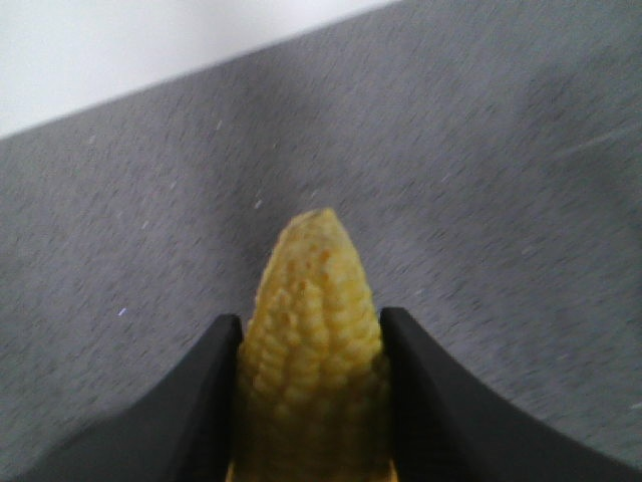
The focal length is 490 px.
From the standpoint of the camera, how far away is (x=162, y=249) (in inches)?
15.75

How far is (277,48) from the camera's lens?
455 millimetres

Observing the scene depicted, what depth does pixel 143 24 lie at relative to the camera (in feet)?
1.308

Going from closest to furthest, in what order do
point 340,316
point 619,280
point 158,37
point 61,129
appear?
point 340,316, point 619,280, point 158,37, point 61,129

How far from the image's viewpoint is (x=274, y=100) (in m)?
0.436

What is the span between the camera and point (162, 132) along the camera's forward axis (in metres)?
0.437

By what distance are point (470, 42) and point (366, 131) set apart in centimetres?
12.3

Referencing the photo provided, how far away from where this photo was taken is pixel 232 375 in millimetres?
99

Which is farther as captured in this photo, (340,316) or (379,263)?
(379,263)

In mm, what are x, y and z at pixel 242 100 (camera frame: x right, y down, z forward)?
(-61, -103, 439)

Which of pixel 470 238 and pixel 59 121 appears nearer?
pixel 470 238

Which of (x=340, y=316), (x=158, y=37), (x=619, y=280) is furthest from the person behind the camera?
(x=158, y=37)

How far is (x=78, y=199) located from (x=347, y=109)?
0.791ft

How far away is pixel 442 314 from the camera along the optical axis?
0.359 metres

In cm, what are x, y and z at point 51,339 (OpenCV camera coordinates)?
(-20.1, 9.5, 38.5)

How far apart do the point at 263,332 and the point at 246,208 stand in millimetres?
311

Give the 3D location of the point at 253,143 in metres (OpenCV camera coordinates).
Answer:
(-0.050, -0.063, 0.424)

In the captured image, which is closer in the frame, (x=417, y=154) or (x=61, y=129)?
(x=417, y=154)

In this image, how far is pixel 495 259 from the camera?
0.368m

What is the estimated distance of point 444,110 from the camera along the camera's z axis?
0.414 m

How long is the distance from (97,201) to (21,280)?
0.283 ft

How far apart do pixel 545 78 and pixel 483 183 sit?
0.357ft

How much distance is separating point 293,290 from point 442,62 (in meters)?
0.384
